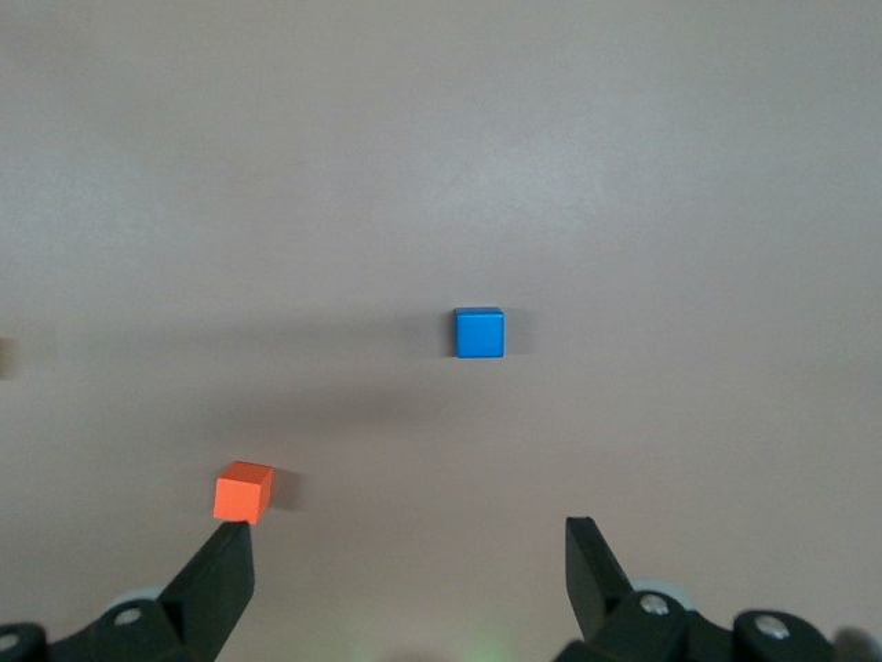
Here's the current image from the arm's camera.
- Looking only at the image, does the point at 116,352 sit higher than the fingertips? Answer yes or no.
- Yes.
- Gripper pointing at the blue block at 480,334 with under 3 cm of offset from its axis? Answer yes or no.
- no
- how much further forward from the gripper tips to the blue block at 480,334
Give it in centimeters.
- 40.7 cm along the approach axis.
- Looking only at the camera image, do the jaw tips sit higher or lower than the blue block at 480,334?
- The jaw tips are lower in the camera image.
